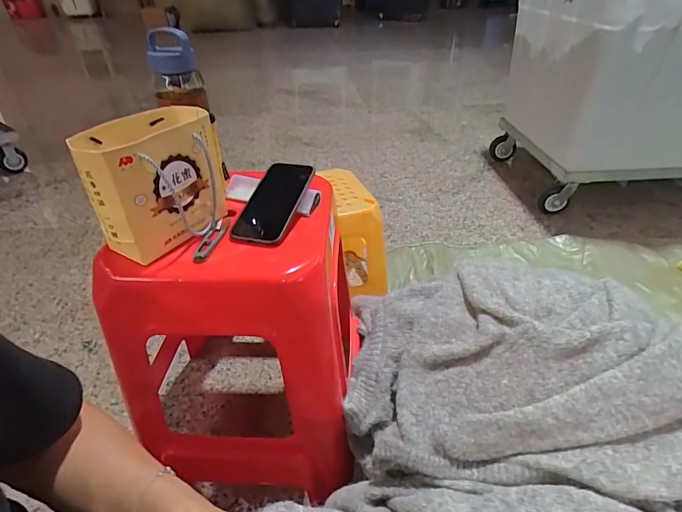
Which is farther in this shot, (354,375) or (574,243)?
(574,243)

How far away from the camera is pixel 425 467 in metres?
0.568

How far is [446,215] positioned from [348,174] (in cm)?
52.8

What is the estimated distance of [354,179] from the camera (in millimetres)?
1022

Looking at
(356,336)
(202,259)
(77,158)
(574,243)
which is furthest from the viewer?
(574,243)

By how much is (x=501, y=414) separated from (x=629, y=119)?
1171 millimetres

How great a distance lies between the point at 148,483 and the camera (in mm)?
295

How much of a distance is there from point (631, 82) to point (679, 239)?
49.0 cm

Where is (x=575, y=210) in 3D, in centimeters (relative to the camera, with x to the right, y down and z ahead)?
(80.8, -15.8, 139.1)

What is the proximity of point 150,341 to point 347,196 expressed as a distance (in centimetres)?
57.2

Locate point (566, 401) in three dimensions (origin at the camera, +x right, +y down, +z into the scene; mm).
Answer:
(308, 198, 550)

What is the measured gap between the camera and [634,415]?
54.5 cm

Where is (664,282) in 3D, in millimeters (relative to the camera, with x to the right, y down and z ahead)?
(907, 73, 1131)

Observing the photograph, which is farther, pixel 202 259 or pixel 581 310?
pixel 581 310

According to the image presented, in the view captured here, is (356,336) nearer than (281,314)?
No

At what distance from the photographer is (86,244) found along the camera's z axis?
4.191 feet

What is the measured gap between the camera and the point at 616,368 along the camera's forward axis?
1.862 feet

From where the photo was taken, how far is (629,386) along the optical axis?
21.80 inches

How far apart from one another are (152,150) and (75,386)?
26.0cm

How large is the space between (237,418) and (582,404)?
65.0 cm

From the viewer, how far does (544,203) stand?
139.4 cm

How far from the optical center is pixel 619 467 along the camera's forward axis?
526mm

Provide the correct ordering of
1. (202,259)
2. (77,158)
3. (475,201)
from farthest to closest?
(475,201)
(202,259)
(77,158)
